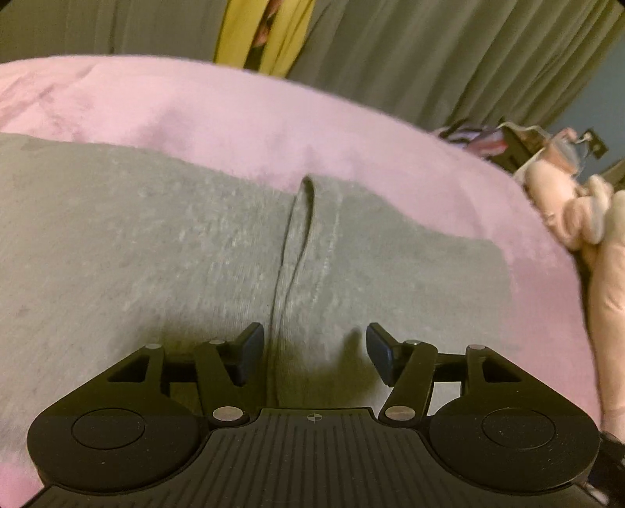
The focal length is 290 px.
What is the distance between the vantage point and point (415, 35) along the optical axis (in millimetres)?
835

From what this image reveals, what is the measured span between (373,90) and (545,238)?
880 millimetres

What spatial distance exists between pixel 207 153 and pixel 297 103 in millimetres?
189

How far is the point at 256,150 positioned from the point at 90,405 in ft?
0.89

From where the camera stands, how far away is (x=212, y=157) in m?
0.24

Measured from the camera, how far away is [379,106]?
1.11 m

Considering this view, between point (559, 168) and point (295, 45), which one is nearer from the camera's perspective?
point (559, 168)

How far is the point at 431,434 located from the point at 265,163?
0.881 feet

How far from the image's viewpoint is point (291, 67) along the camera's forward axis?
3.093ft

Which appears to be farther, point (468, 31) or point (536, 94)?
point (536, 94)

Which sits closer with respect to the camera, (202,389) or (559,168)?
(202,389)

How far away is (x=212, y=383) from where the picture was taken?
74mm

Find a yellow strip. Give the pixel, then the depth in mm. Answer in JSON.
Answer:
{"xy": [281, 35], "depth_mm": 805}

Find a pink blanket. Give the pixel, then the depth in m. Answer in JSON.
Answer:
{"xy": [234, 117], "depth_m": 0.291}

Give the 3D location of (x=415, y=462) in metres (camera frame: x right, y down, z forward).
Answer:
(0.019, 0.040, 0.045)

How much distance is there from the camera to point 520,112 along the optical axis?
112.4 centimetres

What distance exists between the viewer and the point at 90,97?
22.1cm

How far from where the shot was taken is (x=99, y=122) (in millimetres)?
209

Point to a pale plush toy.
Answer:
(577, 211)

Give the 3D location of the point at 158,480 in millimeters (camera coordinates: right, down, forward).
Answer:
(-29, 41, 37)
